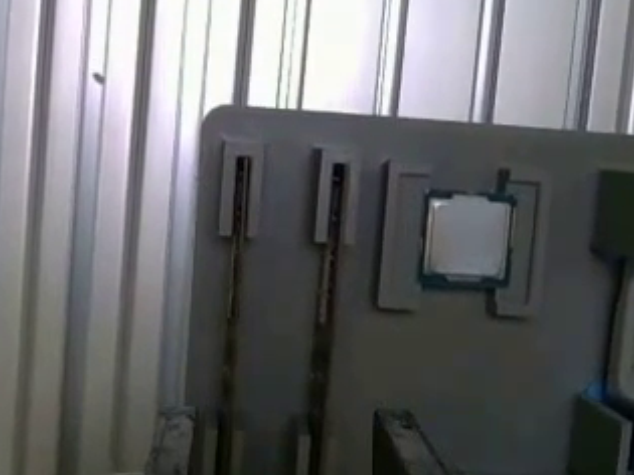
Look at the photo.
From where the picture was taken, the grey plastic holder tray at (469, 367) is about 33.5 cm away.
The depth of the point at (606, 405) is 33.6 cm.
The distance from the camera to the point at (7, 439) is 32.2 cm.
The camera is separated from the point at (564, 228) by 33.2 cm.
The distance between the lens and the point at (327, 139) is 31.6 cm.
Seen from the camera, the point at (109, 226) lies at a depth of 31.7 cm.
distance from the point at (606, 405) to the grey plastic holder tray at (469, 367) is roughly 5.6 cm
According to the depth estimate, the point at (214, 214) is 31.5 cm from the camera.
